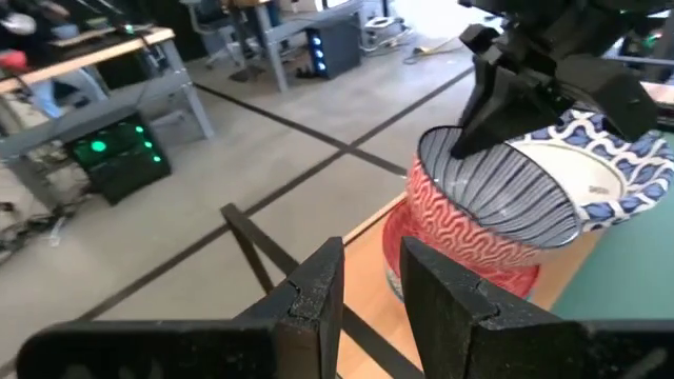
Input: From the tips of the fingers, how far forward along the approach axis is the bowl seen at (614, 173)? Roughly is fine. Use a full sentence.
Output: Along the tool axis, the bowl seen at (614, 173) sits beyond the tool tip by 25 cm.
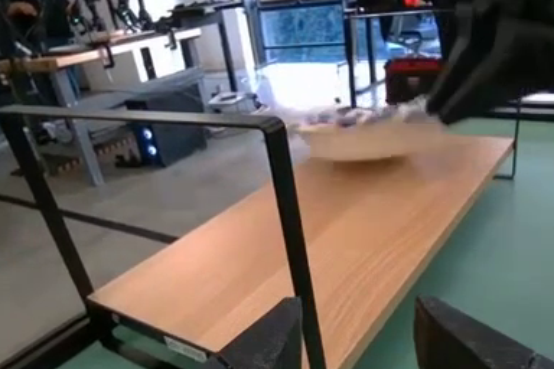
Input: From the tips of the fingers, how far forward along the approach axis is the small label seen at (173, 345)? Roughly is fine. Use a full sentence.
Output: Along the tool axis, the small label seen at (173, 345) sits beyond the tool tip by 16 cm.
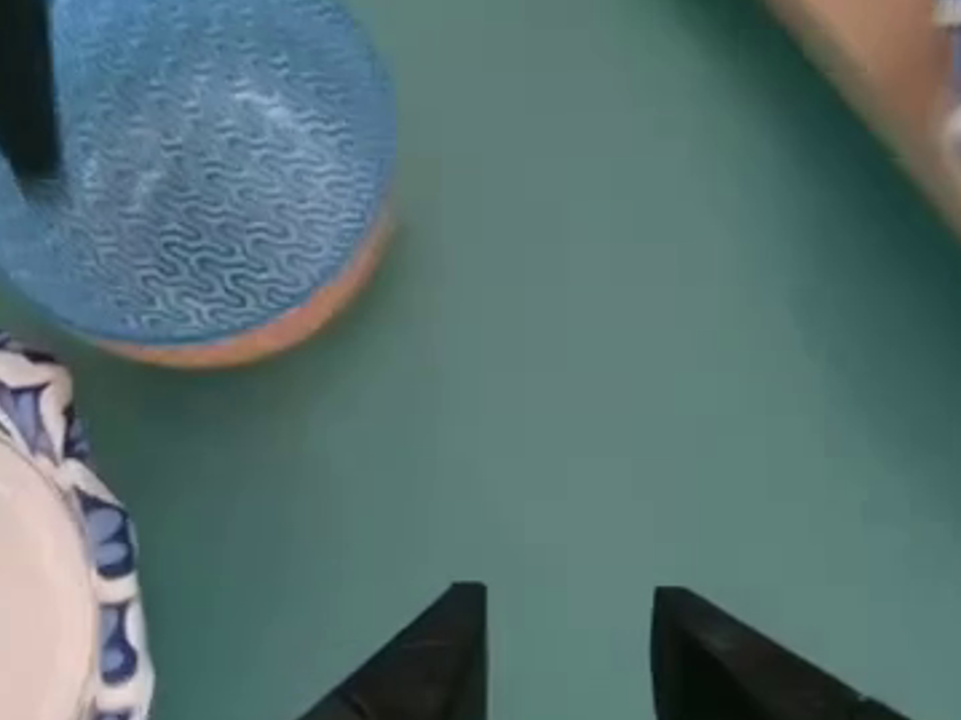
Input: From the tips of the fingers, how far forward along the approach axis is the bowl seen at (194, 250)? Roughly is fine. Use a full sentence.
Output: Along the tool axis, the bowl seen at (194, 250) sits beyond the tool tip by 17 cm.
